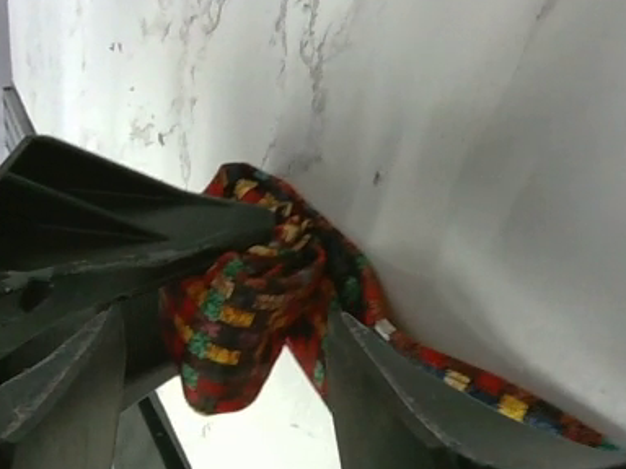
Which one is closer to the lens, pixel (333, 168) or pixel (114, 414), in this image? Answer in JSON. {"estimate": "pixel (114, 414)"}
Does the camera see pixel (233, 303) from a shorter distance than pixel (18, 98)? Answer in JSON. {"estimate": true}
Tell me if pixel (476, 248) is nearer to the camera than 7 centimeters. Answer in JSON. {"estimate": false}
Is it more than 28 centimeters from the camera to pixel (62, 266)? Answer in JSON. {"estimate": false}
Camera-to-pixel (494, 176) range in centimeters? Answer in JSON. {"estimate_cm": 14.4}
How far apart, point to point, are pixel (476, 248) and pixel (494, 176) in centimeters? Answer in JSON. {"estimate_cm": 1.8}
